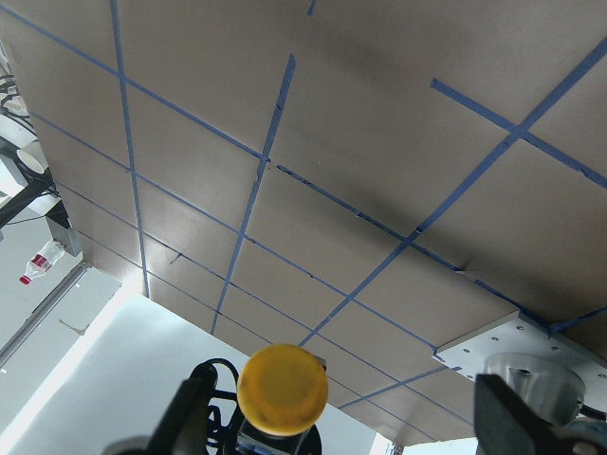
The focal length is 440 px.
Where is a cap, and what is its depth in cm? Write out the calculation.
Location: (283, 386)
Endpoints: (262, 430), (303, 350)
Apparent span = √((303 − 262)² + (430 − 350)²) = 90 px
Real span ≈ 3.4 cm
Depth = focal length × real span ÷ apparent span = 440 × 3.4 ÷ 90 = 16.6 cm
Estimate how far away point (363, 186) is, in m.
0.59
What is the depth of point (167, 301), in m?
1.36
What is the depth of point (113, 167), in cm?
85.5
